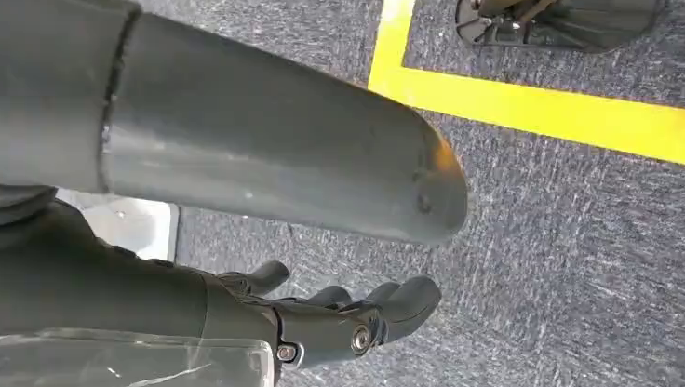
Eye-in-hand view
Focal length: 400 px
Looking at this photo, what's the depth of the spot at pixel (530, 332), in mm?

585 mm

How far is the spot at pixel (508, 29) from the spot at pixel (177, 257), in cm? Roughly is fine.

100 cm

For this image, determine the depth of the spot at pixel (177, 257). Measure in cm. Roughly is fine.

114 cm

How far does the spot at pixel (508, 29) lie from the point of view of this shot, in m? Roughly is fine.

0.54 m

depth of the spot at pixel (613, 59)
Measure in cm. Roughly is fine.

49 cm

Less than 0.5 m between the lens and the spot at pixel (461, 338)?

No

